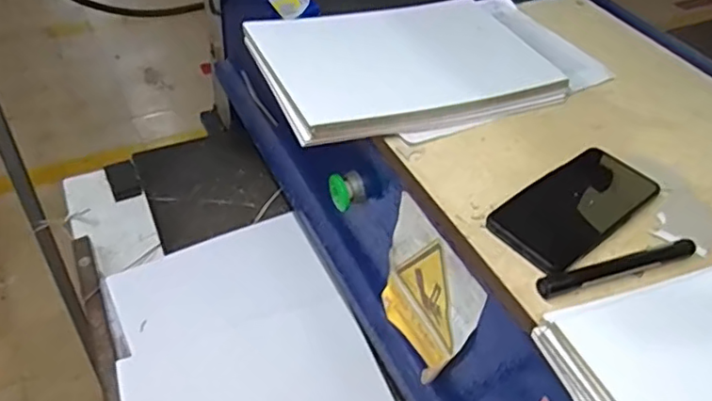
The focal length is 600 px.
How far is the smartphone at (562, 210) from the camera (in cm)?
51.8
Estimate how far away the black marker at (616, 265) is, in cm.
46.6
